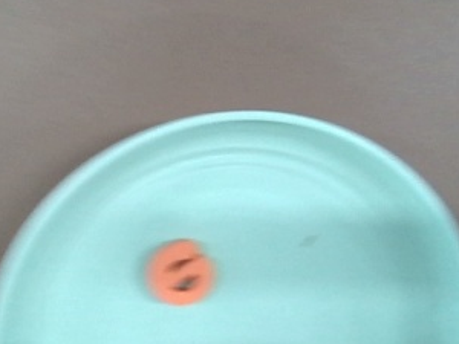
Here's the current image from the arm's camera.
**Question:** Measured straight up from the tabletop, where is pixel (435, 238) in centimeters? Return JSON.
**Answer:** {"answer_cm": 2.1}

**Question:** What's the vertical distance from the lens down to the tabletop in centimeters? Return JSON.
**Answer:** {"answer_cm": 24.3}

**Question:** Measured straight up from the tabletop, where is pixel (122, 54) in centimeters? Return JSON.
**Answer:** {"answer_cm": 0.0}

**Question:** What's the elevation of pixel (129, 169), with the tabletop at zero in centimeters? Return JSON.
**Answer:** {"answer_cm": 1.6}

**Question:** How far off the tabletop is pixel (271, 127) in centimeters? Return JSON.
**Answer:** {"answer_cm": 2.0}

